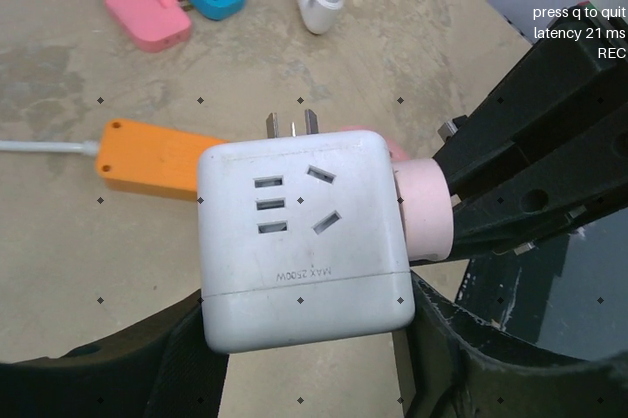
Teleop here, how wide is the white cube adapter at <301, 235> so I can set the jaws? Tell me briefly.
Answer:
Probably around 2.1 inches.
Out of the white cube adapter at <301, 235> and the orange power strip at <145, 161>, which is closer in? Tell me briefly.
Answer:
The white cube adapter sits closer.
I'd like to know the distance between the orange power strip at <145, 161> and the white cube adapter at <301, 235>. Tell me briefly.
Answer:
I'd say 9.3 inches.
